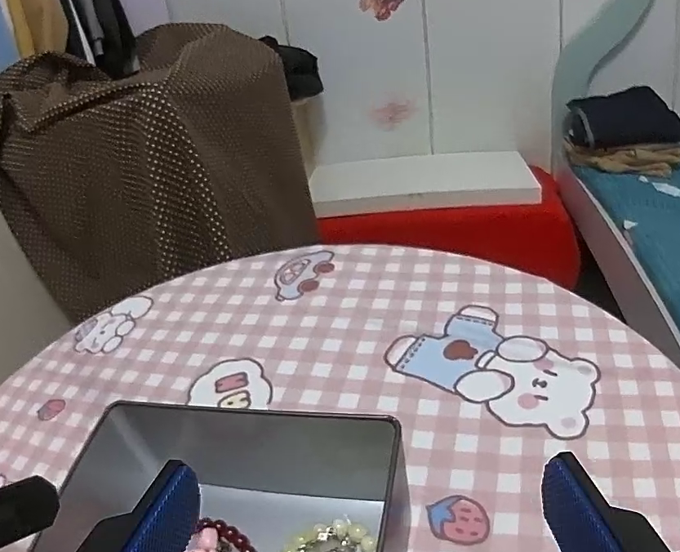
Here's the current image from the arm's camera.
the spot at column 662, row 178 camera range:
1.147 m
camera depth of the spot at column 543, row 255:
1.290 m
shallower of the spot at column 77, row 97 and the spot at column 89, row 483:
the spot at column 89, row 483
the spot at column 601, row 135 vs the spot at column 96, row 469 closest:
the spot at column 96, row 469
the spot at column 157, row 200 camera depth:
0.819 m
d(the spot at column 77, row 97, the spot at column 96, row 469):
0.813 m
